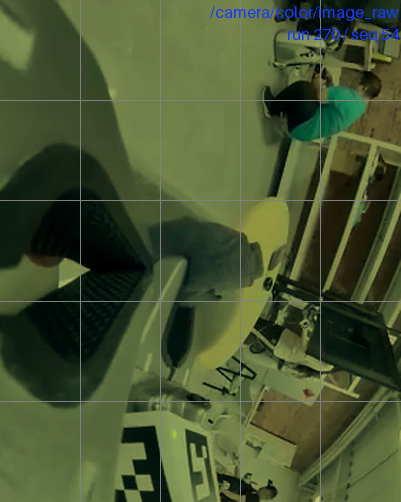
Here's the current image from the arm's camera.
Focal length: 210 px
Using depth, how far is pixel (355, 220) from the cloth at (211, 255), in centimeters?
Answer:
239
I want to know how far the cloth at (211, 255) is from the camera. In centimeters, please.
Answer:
19
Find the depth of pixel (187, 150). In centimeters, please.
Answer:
130
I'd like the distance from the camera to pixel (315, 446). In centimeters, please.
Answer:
304
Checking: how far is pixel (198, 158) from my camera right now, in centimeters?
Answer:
140
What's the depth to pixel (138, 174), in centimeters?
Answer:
30
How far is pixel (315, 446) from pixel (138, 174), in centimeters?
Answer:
549
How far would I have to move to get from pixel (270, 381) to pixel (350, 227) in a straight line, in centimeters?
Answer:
243
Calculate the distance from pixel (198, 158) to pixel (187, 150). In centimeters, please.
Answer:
12
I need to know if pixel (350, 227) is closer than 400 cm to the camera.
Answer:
yes
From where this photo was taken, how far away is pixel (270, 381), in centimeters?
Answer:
273
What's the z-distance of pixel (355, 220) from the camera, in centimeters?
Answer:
190
